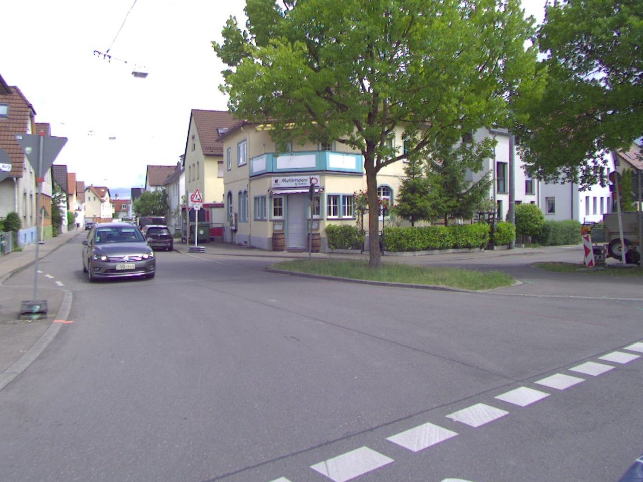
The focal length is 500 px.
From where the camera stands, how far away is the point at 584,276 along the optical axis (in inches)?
578

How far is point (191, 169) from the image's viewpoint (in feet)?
150

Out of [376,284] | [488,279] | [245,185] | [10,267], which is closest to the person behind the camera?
[376,284]

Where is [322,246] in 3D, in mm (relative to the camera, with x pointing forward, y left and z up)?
(25678, -10, -252)

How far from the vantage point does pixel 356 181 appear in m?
27.2

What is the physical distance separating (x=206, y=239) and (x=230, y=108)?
20905 millimetres

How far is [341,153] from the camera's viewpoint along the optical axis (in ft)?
86.1

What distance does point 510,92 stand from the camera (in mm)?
14201

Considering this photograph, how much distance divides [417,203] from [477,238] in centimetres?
542

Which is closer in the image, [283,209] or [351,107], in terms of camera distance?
[351,107]

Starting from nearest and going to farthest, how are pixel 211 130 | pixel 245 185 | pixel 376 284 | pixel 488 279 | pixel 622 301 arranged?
pixel 622 301 < pixel 376 284 < pixel 488 279 < pixel 245 185 < pixel 211 130

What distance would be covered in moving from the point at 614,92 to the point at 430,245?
1225 cm

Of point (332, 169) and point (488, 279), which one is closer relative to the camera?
point (488, 279)

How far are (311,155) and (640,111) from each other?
45.8 ft

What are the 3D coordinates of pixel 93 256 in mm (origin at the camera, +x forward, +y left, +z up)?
(12595, 6027, -416)

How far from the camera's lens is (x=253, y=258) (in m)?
21.8

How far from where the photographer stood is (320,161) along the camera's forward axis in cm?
2548

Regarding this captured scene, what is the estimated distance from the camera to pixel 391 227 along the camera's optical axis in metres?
25.3

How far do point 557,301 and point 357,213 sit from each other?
634 inches

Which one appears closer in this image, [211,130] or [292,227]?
[292,227]

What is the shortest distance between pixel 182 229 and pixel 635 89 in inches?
1330

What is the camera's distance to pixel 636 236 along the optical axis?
19.7m

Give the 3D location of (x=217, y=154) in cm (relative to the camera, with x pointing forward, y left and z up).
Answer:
(4042, 862, 690)
